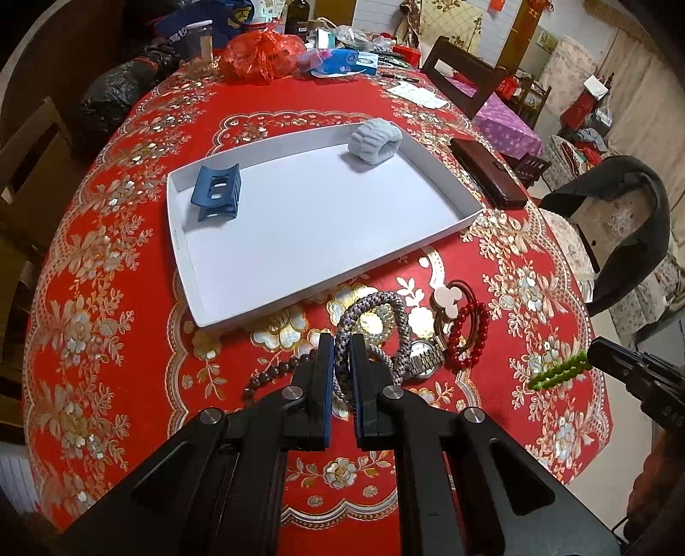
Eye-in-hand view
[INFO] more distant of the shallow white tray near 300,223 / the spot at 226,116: The spot at 226,116
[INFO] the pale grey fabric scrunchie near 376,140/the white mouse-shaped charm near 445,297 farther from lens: The pale grey fabric scrunchie
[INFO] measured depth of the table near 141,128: 35.2 centimeters
